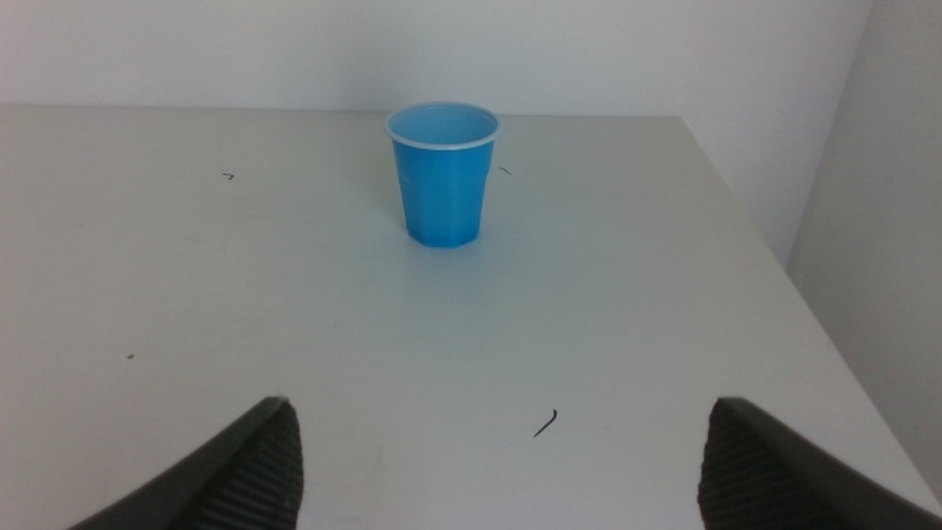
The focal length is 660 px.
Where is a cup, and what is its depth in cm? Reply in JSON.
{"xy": [443, 133], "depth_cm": 44.0}
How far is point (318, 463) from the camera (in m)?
0.298
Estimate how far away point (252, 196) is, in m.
0.490
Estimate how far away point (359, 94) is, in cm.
62.2
